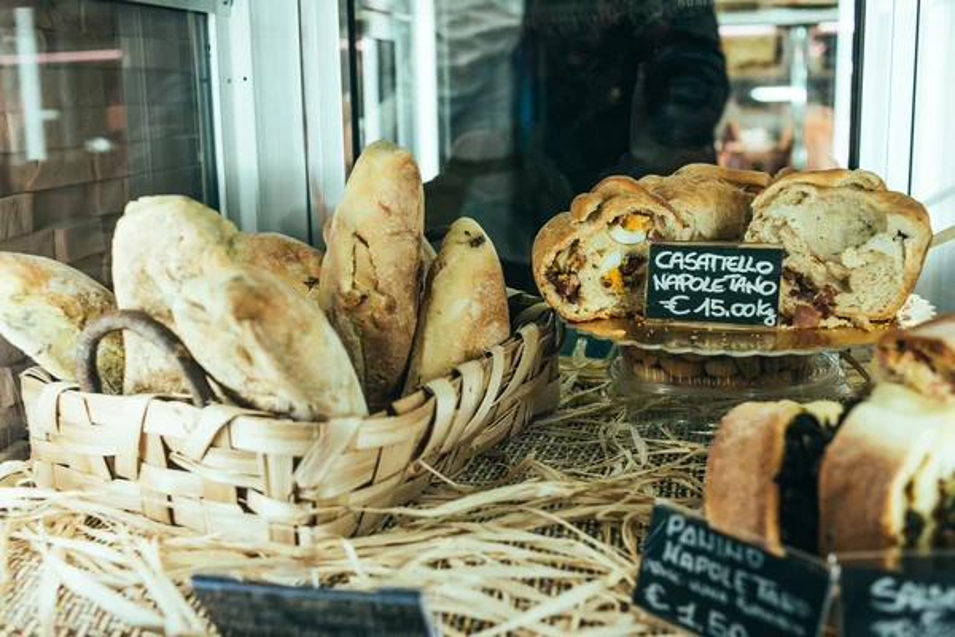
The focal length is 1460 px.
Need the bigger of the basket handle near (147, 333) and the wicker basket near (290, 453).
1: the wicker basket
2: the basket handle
1: the wicker basket
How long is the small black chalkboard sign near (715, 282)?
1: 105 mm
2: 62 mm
1: 105 mm
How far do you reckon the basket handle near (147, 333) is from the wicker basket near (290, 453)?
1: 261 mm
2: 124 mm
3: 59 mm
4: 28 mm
2: 124 mm
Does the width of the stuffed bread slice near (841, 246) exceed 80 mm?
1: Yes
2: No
1: Yes
